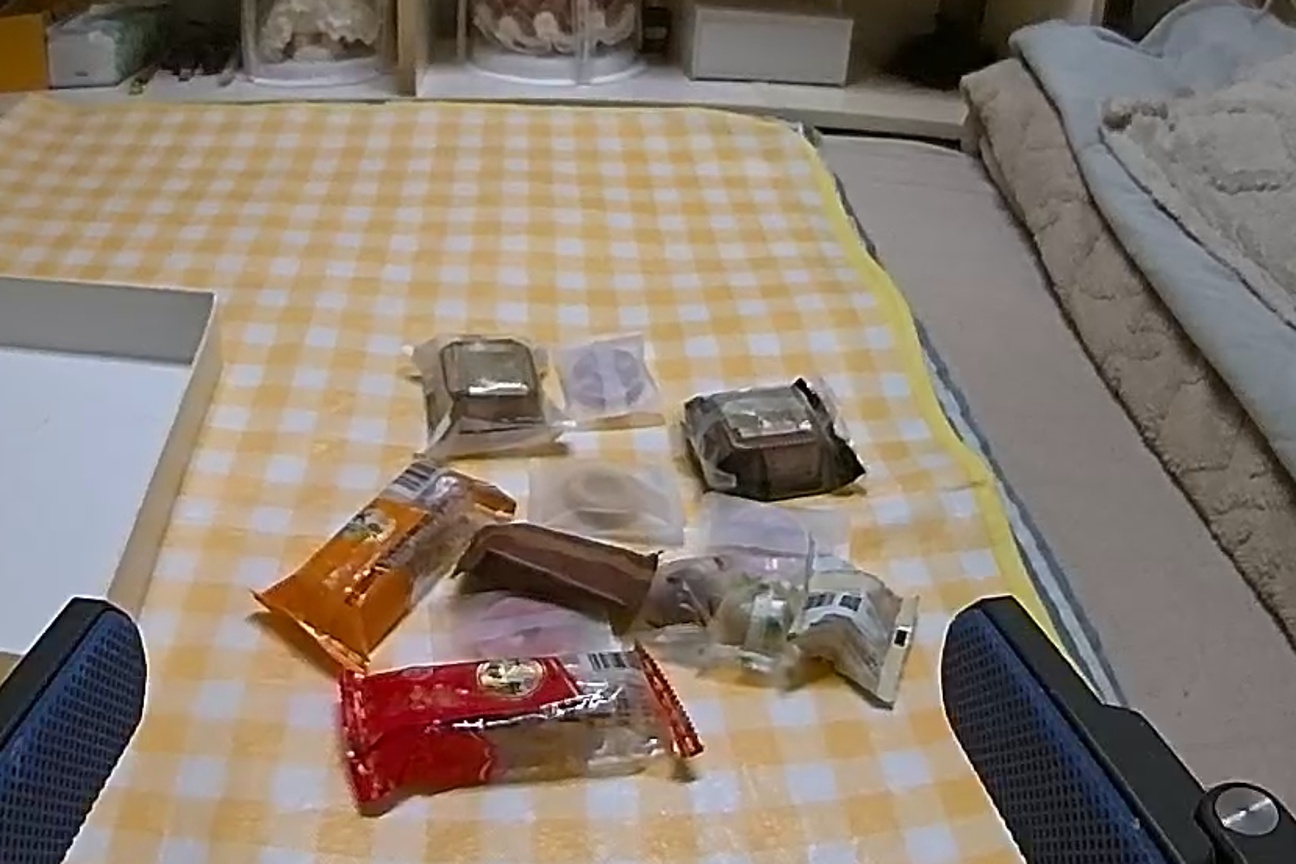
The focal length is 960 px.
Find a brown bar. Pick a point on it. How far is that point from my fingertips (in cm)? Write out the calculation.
Where the fingertips would meet: at (546, 591), depth ≈ 12.9 cm
Brown bar: at (560, 561), depth ≈ 42.9 cm
Ahead = object depth - fingertip depth = 42.9 - 12.9 = 30.0 cm
Right of the fingertips ≈ 0.9 cm
Down from the fingertips ≈ 7.1 cm
Total distance = √(ahead² + right² + down²) = √(30.0² + 0.9² + 7.1²) = 30.8 cm
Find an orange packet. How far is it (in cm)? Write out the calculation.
Location: (388, 561)
Opposite edges: (352, 518), (426, 594)
Size in pixels = √((426 - 352)² + (594 - 518)²) = 106 px
Actual size ≈ 4.8 cm
Depth = focal length · actual size / size in pixels = 960 · 4.8 / 106 = 43.5 cm
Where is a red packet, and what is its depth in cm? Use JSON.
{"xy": [513, 717], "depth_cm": 33.8}
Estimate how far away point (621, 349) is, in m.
0.59
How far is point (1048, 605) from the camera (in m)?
0.42
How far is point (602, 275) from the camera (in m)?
0.66
